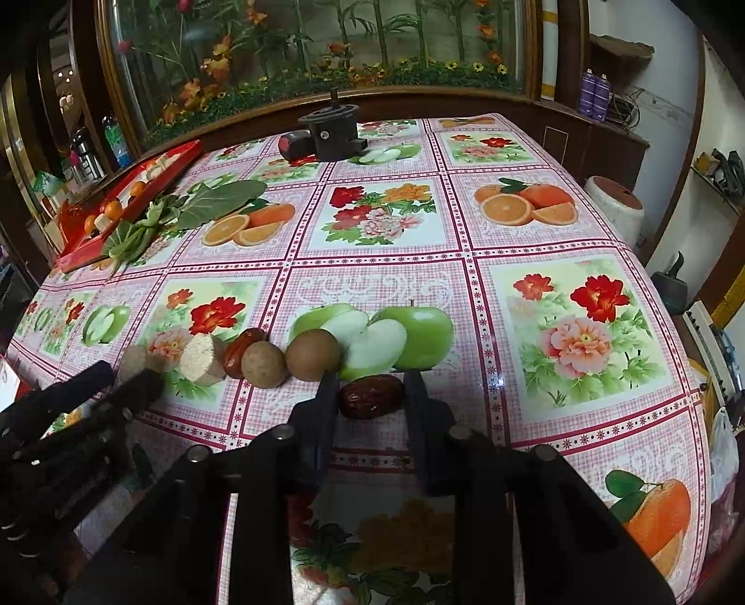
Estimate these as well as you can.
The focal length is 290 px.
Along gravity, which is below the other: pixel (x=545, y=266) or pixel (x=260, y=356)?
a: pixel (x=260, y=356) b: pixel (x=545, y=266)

b

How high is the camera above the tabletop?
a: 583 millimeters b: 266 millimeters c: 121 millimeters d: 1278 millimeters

c

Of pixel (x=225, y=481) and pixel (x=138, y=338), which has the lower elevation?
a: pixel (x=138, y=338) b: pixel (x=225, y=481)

a

